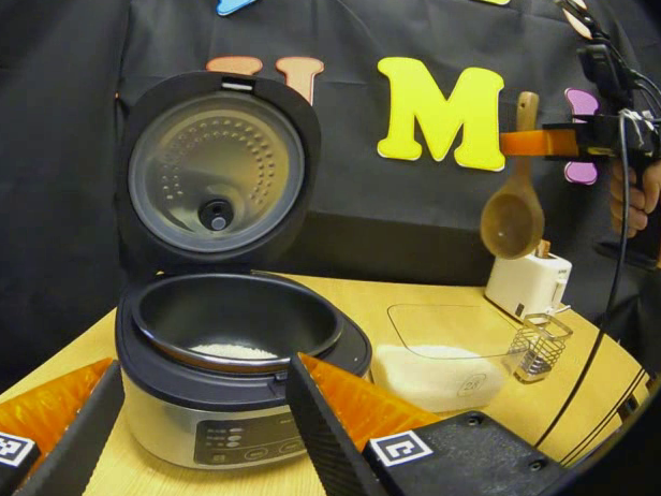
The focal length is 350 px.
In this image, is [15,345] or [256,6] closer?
[15,345]

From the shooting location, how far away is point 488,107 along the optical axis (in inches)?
27.70

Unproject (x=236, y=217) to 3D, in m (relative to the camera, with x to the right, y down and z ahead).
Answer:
(-0.102, -0.038, 0.359)

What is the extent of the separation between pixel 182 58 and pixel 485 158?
853 mm

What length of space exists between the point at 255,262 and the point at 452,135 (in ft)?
1.998

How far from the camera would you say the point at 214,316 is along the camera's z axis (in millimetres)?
347

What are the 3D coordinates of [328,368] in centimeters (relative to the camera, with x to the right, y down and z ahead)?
(0.2, 5.8, 13.9)

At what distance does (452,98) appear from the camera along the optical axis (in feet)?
2.342

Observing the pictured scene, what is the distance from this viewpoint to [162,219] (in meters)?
0.314

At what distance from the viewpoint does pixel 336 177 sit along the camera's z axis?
794 mm

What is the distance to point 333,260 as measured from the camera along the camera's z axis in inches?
33.45

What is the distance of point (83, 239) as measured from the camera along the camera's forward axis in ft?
2.358

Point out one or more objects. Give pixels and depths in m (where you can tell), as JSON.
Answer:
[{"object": "wire metal holder", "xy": [540, 345]}, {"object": "rice cooker", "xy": [216, 400], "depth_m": 0.176}, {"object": "smooth white plastic toaster", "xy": [529, 281]}, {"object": "glossy dark inner pot", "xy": [232, 321], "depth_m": 0.360}, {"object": "spoon", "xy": [514, 202]}]

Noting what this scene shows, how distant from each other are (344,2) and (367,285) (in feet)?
2.739

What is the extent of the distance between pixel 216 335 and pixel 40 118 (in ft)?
2.477

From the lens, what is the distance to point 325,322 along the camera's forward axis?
0.315 metres

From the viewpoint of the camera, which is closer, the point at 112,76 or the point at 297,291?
the point at 297,291
